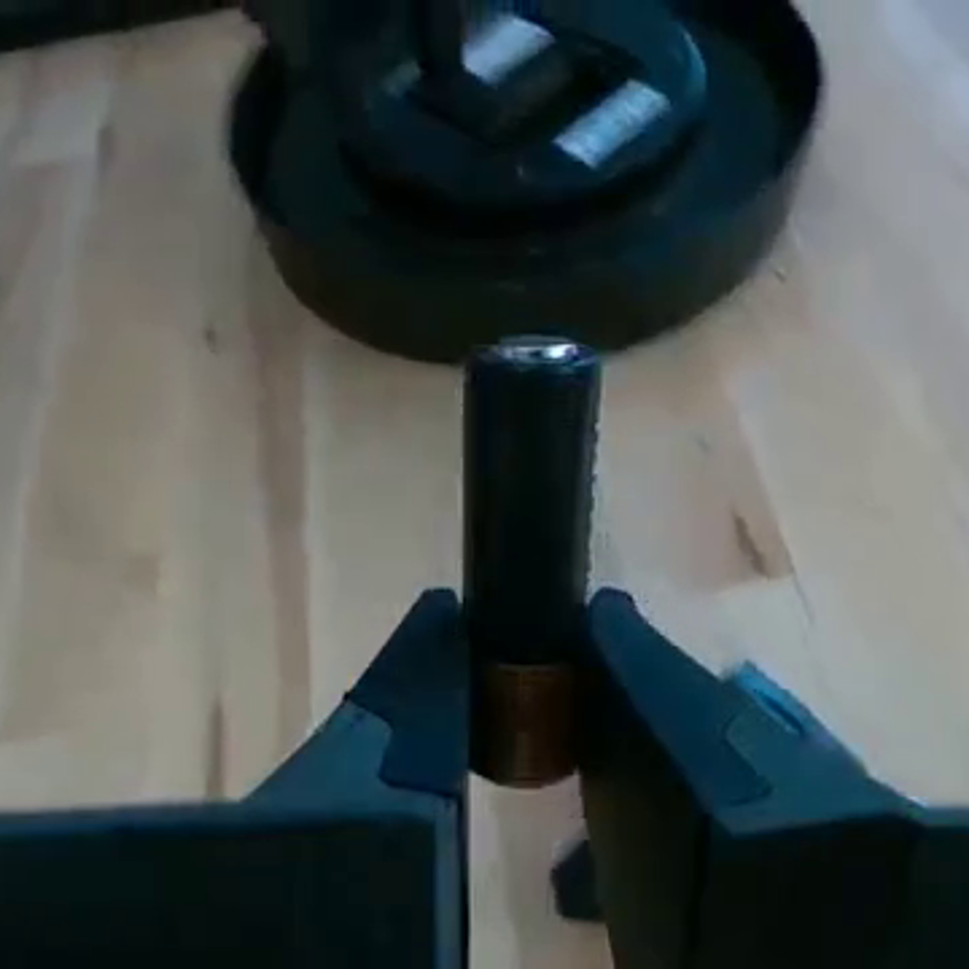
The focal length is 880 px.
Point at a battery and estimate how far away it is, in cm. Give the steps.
Location: (528, 553)
Endpoints: (507, 784), (535, 338)
Apparent size = √((535 - 507)² + (784 - 338)²) = 447 px
True size ≈ 4.6 cm
Depth = focal length × true size / apparent size = 880 × 4.6 / 447 = 9.1 cm
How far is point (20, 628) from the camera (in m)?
0.243
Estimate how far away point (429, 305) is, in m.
0.262
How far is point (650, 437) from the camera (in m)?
0.254
